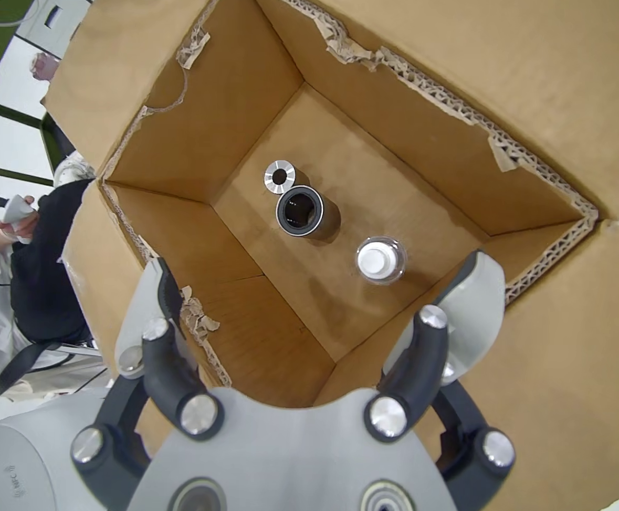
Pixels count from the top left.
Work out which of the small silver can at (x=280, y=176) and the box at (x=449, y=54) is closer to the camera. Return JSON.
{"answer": "box"}
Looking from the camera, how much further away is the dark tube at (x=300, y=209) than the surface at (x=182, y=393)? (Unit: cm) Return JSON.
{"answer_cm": 19.8}
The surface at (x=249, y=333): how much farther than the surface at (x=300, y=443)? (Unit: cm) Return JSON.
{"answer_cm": 17.9}
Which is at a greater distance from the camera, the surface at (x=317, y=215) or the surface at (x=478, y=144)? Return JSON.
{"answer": "surface at (x=317, y=215)"}
